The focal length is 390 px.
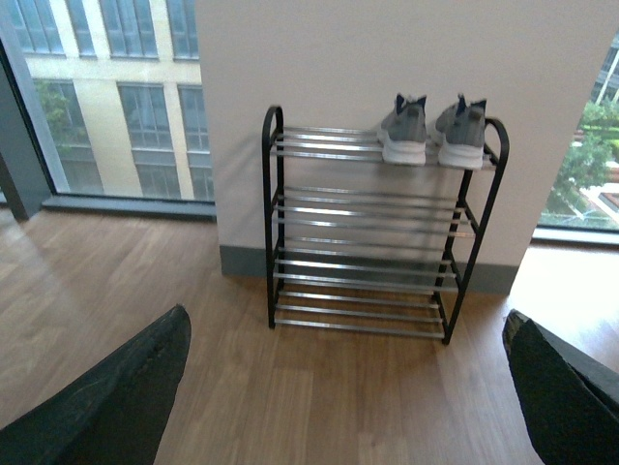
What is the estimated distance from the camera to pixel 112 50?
1326 mm

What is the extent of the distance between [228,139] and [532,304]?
0.983 m

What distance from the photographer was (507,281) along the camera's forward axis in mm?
1136

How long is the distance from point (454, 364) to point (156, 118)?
1294 mm

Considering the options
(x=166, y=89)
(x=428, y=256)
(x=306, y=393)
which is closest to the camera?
(x=306, y=393)

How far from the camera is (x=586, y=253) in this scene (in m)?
1.350

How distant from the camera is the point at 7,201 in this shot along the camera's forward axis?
4.908 feet

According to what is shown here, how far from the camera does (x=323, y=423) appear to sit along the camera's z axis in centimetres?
80.9

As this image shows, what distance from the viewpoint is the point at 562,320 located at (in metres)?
1.078

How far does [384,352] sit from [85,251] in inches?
42.21

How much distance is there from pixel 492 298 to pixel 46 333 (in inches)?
49.68

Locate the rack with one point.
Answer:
(371, 227)

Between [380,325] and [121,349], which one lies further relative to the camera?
[380,325]

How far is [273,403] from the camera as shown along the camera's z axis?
849mm

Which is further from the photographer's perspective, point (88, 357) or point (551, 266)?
point (551, 266)

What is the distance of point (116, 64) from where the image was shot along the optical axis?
1.350 m

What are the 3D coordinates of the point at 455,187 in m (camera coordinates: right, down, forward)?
(0.375, -0.129, 0.989)

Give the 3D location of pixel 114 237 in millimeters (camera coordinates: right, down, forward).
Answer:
(-718, 0, 1417)
